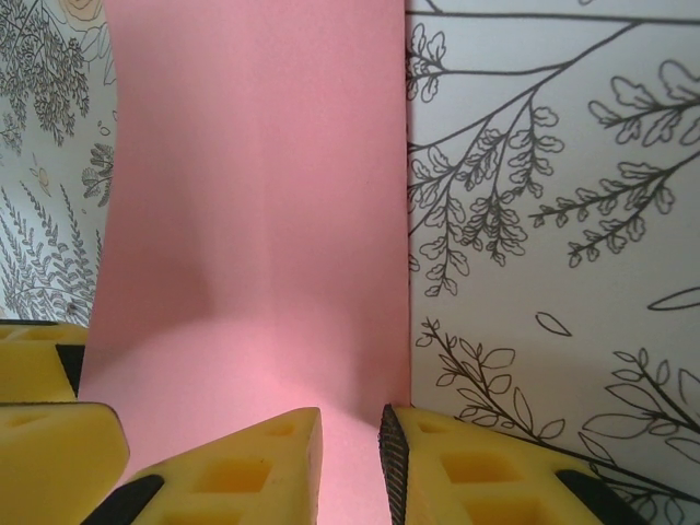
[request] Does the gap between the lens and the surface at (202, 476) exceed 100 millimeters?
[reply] No.
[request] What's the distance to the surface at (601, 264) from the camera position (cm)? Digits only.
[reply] 6.1
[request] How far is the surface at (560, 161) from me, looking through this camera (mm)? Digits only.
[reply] 61
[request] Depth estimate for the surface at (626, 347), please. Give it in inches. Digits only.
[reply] 2.4
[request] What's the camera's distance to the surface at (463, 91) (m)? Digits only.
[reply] 0.066
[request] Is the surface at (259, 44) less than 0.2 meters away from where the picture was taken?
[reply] Yes.
